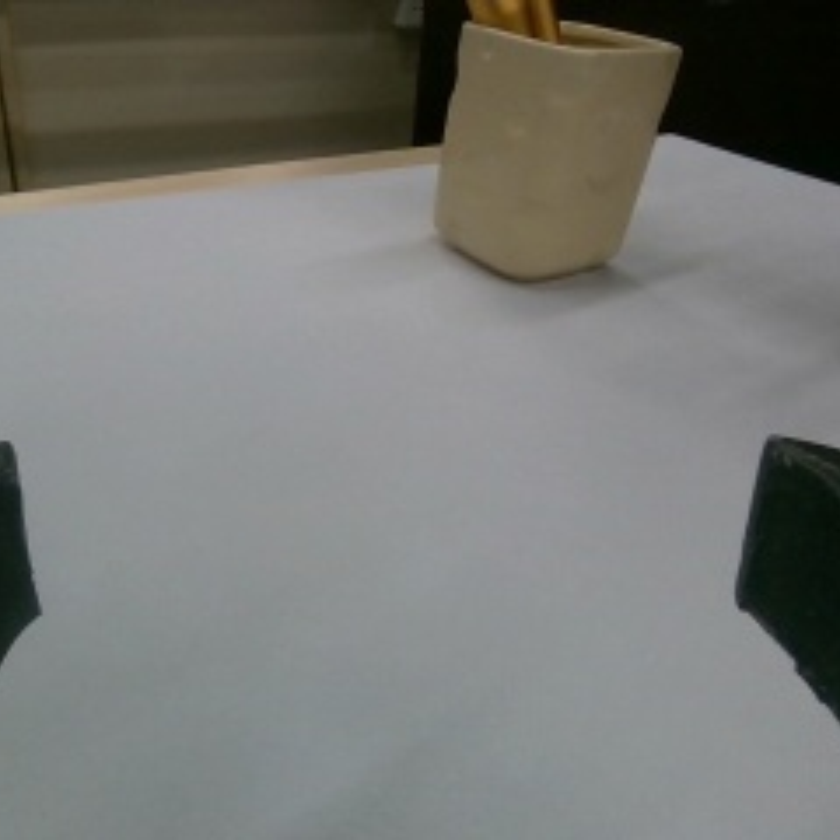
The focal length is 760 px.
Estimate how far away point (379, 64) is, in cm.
169.3
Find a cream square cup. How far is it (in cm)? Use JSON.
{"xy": [558, 103], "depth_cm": 32.8}
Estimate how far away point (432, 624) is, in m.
0.198
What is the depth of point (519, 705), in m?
0.180
